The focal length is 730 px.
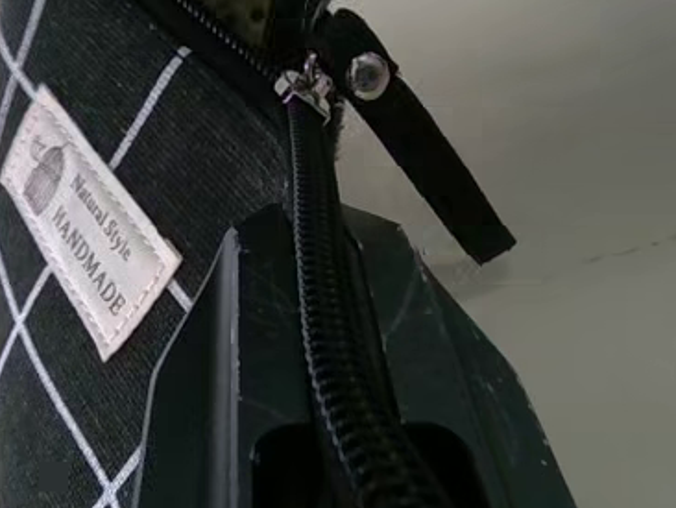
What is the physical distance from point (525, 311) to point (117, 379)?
8.5 centimetres

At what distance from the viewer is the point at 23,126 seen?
15.2 centimetres

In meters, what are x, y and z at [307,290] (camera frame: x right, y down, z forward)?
(-0.003, 0.004, 0.071)

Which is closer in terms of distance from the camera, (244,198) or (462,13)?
(244,198)

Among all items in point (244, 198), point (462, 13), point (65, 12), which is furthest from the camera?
point (462, 13)

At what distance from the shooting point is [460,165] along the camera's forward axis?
0.13m

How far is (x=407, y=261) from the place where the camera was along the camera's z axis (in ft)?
0.26

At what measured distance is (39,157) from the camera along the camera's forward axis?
0.15 metres

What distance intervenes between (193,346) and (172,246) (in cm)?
5.2

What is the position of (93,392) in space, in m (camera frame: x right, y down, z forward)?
(-0.044, 0.025, 0.130)

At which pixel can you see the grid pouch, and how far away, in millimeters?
(100, 254), 132 millimeters

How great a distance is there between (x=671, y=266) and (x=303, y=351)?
110mm

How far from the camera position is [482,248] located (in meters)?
0.14

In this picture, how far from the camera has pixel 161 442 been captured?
63mm

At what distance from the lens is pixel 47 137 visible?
0.478 ft

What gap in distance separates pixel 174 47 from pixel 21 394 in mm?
80

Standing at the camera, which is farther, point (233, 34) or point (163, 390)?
point (233, 34)

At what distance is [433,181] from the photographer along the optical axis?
0.425 feet
